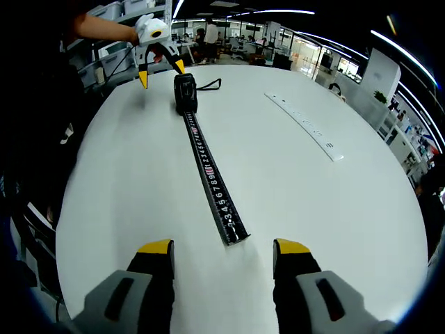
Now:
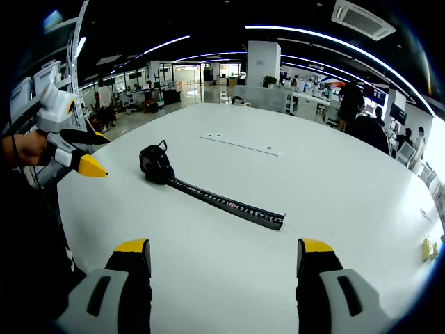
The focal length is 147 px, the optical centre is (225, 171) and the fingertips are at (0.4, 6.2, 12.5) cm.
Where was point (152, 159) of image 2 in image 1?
[178, 84]
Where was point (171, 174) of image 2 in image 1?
[193, 108]
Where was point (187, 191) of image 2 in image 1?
[189, 131]
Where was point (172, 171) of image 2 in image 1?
[195, 106]
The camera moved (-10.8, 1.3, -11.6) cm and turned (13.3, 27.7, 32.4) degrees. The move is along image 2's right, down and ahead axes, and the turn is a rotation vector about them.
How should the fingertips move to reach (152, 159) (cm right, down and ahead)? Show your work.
Match in image 1: (178, 84)
Lens distortion: too large to triangulate
Depth ≈ 30.6 cm
Right of the camera ≈ -16.5 cm
Down from the camera ≈ -2.8 cm
From the fingertips = (right, down, depth) - fingertips = (-16.5, -2.8, 30.6) - (0.4, 6.2, 12.5) = (-16.9, -9.0, 18.1) cm
Between the fingers? no
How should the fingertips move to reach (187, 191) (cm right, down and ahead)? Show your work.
Match in image 1: (189, 131)
Lens distortion: small
Without the rotation = (189, 131) rotated by (-13.3, -27.7, -32.4) degrees = (89, 215)
Disparity in x = 89 - 187 = -98 px
Pixels from centre = 89 - 225 = -136 px
Depth = (focal length × move right - pixels from centre × move ahead) / disparity = (147 × (-10.8) - (-136) × (-11.6)) / (-98) = (-1587.6 - 1577.6) / (-98) = -3165.2 / (-98) = 32.3 cm
Right of the camera ≈ -8.5 cm
Down from the camera ≈ 4.5 cm
From the fingertips = (right, down, depth) - fingertips = (-8.5, 4.5, 32.3) - (0.4, 6.2, 12.5) = (-8.9, -1.7, 19.8) cm
Between the fingers? no
